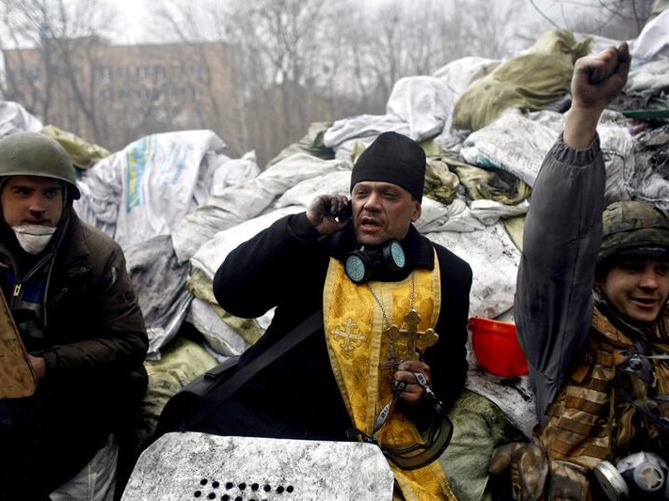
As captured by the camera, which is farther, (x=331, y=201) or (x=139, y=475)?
(x=331, y=201)

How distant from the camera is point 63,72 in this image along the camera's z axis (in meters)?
13.2

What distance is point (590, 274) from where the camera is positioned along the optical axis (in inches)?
67.1

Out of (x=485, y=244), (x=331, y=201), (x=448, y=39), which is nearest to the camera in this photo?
(x=331, y=201)

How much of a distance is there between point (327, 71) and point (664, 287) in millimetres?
14342

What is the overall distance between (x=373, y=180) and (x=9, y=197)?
4.42 ft

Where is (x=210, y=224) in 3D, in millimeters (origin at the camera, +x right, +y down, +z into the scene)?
(-735, -156, 3439)

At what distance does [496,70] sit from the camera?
13.6 ft

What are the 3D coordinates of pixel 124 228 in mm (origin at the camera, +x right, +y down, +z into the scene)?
(-1500, -155, 4170)

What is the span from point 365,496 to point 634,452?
951mm

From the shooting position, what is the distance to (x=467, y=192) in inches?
126

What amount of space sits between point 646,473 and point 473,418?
641 mm

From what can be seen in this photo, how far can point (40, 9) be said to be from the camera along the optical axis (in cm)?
1210

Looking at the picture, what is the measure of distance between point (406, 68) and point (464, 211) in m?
15.8

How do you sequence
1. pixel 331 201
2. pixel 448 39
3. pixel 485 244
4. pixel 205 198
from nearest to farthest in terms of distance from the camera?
pixel 331 201 < pixel 485 244 < pixel 205 198 < pixel 448 39

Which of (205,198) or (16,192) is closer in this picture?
(16,192)

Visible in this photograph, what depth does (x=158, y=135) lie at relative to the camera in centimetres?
458

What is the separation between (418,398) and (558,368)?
0.46 m

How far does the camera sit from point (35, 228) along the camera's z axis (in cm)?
212

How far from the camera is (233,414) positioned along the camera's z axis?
1944 mm

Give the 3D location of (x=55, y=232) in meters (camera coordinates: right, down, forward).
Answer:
(-1.04, -0.07, 2.19)

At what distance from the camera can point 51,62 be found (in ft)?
42.6

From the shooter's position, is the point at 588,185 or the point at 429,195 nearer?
the point at 588,185
